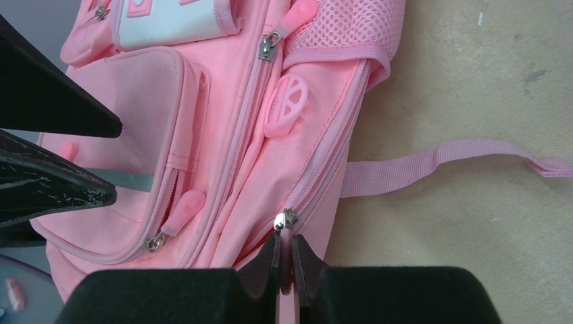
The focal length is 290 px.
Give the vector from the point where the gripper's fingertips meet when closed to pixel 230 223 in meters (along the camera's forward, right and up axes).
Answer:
(0.012, -0.031, 0.005)

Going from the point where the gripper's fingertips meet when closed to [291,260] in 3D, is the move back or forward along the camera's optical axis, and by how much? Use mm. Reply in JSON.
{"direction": "back", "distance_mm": 47}

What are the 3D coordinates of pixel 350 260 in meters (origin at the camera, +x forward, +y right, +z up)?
(0.229, 0.046, -0.074)

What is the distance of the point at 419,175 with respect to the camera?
0.20 m

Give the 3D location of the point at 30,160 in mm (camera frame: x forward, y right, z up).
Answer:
(119, -108, 2)

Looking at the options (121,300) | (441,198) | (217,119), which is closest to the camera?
(121,300)

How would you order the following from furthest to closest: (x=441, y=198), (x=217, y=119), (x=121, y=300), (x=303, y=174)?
(x=441, y=198) > (x=217, y=119) > (x=303, y=174) > (x=121, y=300)

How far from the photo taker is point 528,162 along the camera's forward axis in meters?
0.17

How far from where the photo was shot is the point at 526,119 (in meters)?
0.18

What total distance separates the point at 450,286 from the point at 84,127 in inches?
8.22

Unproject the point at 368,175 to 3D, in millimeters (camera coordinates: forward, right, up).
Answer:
(221, 58, -7)

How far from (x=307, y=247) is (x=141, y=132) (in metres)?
0.14

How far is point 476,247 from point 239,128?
0.17 meters

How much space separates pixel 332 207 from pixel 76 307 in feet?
0.48

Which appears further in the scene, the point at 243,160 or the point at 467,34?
the point at 467,34

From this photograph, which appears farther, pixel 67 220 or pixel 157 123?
pixel 67 220

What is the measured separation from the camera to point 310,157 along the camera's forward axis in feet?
0.50

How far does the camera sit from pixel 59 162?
0.13 meters

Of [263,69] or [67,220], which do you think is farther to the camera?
[67,220]

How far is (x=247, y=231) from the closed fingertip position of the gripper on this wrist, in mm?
21

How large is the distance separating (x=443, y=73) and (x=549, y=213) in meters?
0.11

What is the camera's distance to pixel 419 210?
0.675ft

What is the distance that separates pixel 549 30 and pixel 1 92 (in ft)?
1.02

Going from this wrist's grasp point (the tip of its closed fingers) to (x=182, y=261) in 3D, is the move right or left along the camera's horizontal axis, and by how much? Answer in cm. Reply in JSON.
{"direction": "left", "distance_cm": 5.9}

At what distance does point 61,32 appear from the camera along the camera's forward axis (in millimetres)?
458

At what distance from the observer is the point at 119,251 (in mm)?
173

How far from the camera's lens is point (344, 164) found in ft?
0.54
